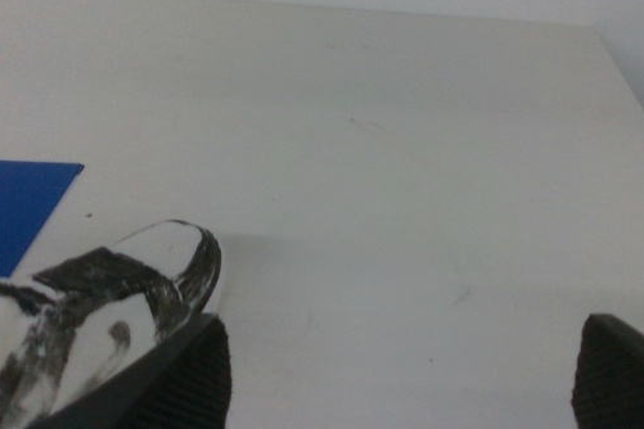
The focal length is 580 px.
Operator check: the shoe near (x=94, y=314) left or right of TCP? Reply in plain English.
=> Compared with the jaws, the shoe near (x=94, y=314) is off to the left.
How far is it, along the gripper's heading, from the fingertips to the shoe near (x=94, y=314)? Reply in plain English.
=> Moving straight along its axis, the tool tip reaches the level of the shoe near (x=94, y=314) after 0.089 metres.
